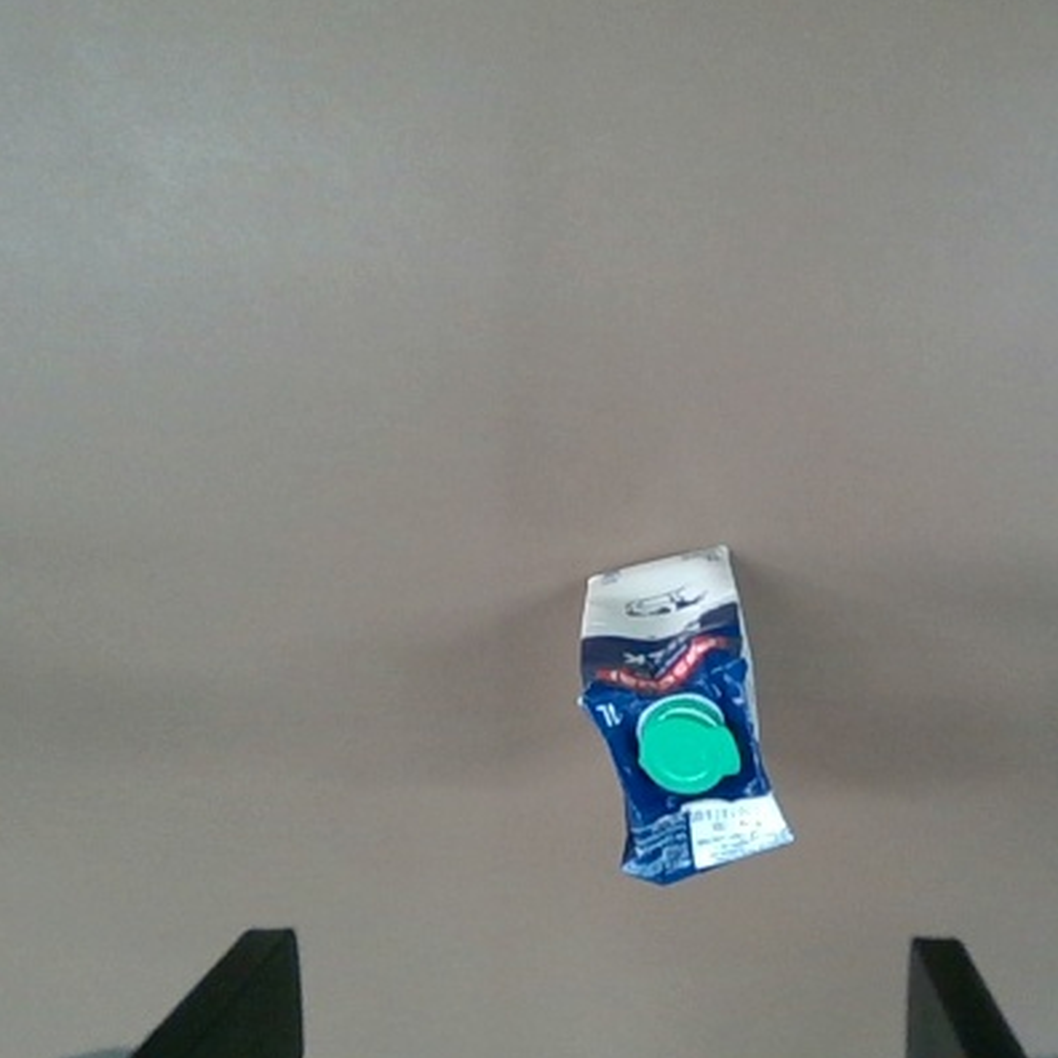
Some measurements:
Query: Determine whether the green cap at (690, 754) is wider than 22 millimeters.
Result: yes
